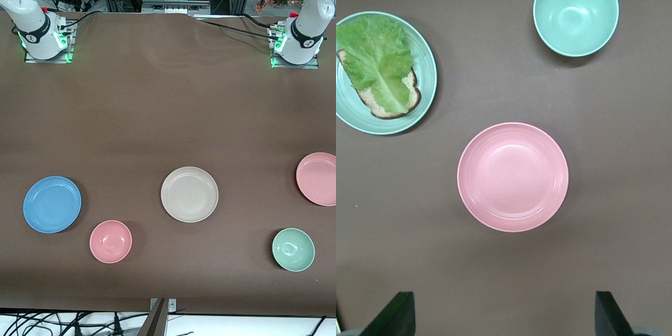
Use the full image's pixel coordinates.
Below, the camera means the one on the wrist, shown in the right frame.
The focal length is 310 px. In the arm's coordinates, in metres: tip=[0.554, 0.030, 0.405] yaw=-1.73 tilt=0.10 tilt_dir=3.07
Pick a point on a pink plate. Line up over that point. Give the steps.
Pink plate: at (513, 176)
Spot straight below the gripper: (517, 174)
Error right in the picture ≈ -0.008 m
Error up in the picture ≈ -0.003 m
Picture right, in the arm's axes = (cos(yaw), sin(yaw)) = (cos(-1.73), sin(-1.73)) = (-0.159, -0.987)
Picture up, in the arm's axes = (-sin(yaw), cos(yaw)) = (0.987, -0.159)
Move = error right · picture right + error up · picture up = -0.008 · (-0.159, -0.987) + (-0.003) · (0.987, -0.159) = (-0.002, 0.008) m
Target = tip + move = (0.554, 0.030) + (-0.002, 0.008) = (0.552, 0.038) m
Distance to move = √((-0.002)² + 0.008²) = 0.008 m
Already lined up (within 0.02 m)? 0.008 < 0.02, so yes
